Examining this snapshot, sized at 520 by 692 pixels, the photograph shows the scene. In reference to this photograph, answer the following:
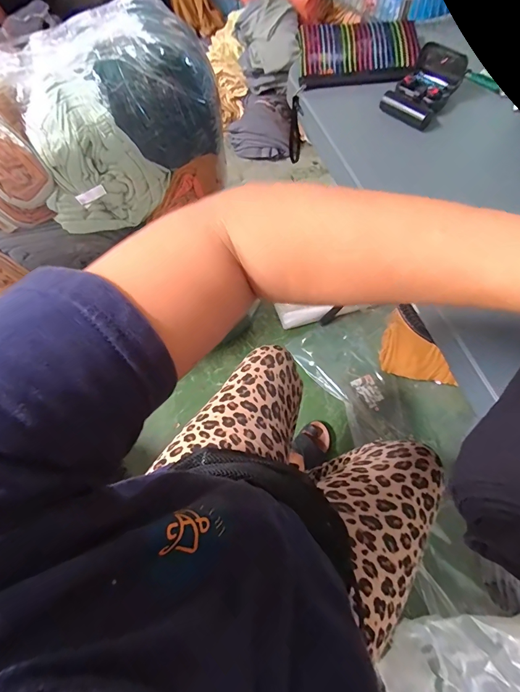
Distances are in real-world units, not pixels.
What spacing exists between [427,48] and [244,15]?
1247mm

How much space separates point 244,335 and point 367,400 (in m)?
0.442

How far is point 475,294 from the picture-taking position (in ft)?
0.587

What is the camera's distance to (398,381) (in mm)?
1104

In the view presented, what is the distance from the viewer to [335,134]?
0.599 meters

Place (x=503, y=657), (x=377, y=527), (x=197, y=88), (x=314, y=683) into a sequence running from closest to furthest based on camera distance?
(x=314, y=683) → (x=377, y=527) → (x=197, y=88) → (x=503, y=657)

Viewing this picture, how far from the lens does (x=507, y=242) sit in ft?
0.541

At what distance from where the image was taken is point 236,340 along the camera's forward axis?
1.189 meters

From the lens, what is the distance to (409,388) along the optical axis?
1082 mm

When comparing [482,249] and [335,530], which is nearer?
[482,249]

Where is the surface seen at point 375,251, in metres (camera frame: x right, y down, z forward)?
(0.059, -0.049, 0.185)

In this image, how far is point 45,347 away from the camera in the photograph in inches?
5.96

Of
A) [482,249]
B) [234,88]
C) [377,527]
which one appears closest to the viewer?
[482,249]

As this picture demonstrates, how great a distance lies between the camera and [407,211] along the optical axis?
18.4cm

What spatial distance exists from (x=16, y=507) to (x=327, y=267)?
17.5cm

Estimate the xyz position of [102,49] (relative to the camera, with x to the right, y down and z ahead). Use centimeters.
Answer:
(-22.6, -42.7, 51.5)

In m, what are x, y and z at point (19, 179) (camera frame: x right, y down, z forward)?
(-0.370, -0.257, 0.551)

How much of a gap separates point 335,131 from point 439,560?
1.020 m

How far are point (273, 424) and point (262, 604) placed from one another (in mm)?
394

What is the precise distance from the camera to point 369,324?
1187 millimetres

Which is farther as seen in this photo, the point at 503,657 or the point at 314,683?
the point at 503,657

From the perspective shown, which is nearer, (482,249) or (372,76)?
(482,249)

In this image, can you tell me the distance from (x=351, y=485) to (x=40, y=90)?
73.8 cm
